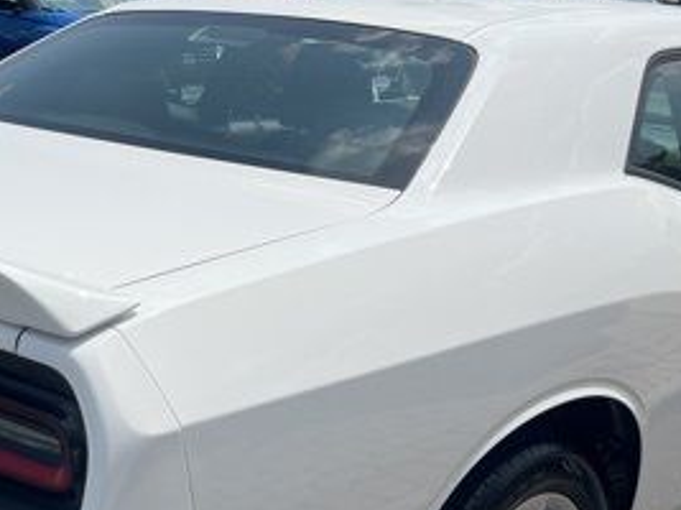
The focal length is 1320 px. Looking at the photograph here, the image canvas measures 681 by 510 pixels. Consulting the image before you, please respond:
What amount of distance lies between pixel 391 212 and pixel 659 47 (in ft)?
3.85

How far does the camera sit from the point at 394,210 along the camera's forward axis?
98.0 inches

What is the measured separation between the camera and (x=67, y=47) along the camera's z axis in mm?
3677

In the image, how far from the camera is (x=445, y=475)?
232 centimetres

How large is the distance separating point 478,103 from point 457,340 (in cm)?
68

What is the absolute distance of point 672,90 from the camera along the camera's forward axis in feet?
10.9

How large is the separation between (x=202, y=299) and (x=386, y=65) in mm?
1207

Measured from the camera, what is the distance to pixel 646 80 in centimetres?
322

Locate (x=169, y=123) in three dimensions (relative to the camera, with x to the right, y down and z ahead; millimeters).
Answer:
(-400, -305, 3104)

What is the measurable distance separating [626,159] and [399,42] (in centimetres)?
59

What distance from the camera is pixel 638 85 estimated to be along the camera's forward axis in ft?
10.5

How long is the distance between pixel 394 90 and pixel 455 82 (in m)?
0.14

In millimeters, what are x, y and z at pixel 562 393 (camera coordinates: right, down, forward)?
(434, 273, 2593)

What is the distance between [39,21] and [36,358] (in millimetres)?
10376

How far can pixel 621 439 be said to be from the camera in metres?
2.92

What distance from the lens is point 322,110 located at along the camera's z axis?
296 centimetres

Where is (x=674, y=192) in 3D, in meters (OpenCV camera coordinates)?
(0.78, -0.14, 3.13)

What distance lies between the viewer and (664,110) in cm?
326
